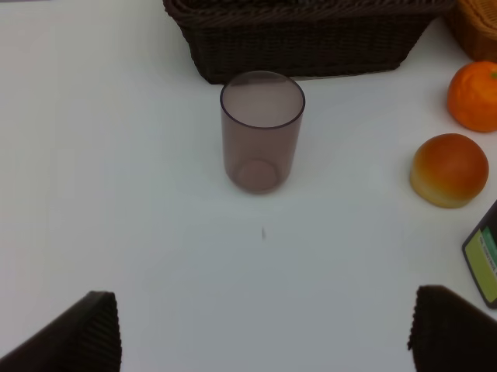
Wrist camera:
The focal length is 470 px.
Prompt: Teleop here, how wide is the cup @ (262, 130) so I can set the jaws (mm)? Number only.
Response: 64

Prompt: Compute the real length of the cup @ (262, 130). Give it in mm. Number only.
Response: 106

Prompt: quick check: the reddish-orange fruit @ (474, 97) or the cup @ (262, 130) closer to cam?
Response: cup

